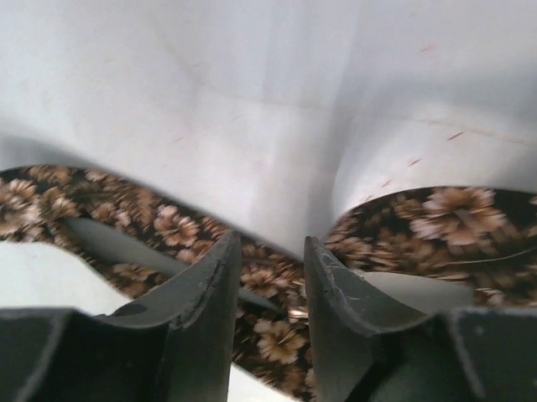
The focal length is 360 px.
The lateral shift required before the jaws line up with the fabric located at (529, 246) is 10.6 cm to the right.
